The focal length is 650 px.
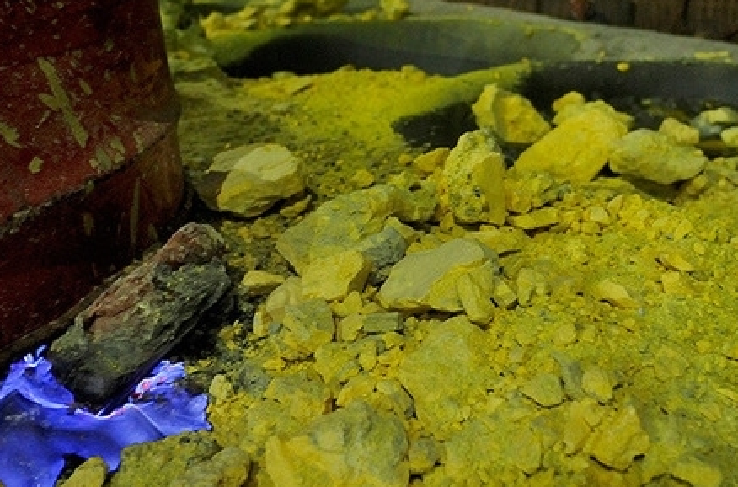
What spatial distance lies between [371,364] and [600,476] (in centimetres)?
46

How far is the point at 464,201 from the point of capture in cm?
173

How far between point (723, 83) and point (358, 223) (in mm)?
2360

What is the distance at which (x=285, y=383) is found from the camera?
1281 mm

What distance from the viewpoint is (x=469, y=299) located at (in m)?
1.33

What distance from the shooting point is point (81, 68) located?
54.9 inches

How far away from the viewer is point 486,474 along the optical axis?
107 cm

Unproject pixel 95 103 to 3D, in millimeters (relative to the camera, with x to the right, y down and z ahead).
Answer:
(-576, -303, 1444)

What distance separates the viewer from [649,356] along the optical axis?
1.24 metres

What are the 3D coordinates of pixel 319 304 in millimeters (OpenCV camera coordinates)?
(-99, 124, 1422)

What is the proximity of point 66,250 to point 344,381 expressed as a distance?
0.66m

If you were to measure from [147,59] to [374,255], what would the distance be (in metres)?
0.71

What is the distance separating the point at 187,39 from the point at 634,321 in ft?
10.3

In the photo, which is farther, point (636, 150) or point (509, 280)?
point (636, 150)

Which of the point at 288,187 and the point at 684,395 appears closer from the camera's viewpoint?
the point at 684,395

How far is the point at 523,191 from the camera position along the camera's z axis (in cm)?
183

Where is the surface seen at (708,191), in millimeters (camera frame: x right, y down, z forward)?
(1120, -167, 2004)

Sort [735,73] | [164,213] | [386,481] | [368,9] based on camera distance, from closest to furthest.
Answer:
1. [386,481]
2. [164,213]
3. [735,73]
4. [368,9]

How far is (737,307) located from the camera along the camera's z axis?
52.7 inches

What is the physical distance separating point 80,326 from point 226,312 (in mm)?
300

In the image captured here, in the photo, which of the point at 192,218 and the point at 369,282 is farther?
the point at 192,218

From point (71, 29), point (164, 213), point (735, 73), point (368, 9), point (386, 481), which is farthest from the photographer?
point (368, 9)

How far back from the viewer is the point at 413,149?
2.41 metres
